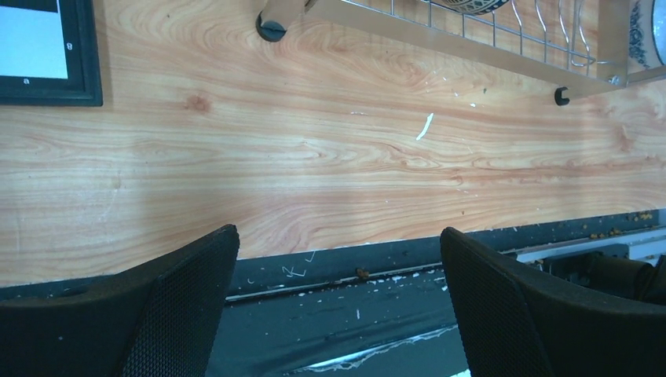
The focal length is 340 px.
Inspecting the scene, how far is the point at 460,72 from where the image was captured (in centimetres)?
35.3

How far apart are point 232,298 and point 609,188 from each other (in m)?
0.54

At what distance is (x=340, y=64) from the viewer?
29.1 centimetres

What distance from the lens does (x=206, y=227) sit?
0.25 meters

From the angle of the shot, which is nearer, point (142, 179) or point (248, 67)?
point (142, 179)

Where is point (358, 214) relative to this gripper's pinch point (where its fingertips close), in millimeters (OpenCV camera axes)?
(18, 2, 153)

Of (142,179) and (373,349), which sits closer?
(142,179)

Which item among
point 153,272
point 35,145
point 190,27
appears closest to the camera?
point 153,272

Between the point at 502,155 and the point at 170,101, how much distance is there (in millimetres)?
340

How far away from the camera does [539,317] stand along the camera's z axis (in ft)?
0.25

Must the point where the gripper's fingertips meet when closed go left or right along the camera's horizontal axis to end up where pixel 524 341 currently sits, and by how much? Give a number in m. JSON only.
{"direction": "right", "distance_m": 0.046}

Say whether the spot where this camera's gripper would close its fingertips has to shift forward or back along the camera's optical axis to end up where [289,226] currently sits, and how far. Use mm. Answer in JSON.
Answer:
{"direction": "forward", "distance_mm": 125}

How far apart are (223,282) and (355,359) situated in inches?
8.36

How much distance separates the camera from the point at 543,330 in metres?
0.07

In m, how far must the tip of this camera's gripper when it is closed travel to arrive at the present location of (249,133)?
0.14

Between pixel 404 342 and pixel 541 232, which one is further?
pixel 541 232

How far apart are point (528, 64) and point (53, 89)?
35.3 centimetres

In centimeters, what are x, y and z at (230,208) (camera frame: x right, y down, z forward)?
(-8.1, 1.2, 25.3)

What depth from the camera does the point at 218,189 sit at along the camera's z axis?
0.817 feet

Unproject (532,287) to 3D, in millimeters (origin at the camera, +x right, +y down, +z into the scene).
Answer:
(47, 23, 81)

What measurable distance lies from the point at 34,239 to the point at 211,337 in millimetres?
161

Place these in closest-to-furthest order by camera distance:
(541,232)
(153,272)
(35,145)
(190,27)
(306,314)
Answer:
1. (153,272)
2. (35,145)
3. (190,27)
4. (306,314)
5. (541,232)

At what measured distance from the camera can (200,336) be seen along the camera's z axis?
113mm

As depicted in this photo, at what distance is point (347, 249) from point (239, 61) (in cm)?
18.4

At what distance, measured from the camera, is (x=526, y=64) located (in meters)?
0.30

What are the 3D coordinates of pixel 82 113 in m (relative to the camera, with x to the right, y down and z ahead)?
(-0.161, -0.049, 0.210)

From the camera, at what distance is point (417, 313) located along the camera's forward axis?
0.34 metres
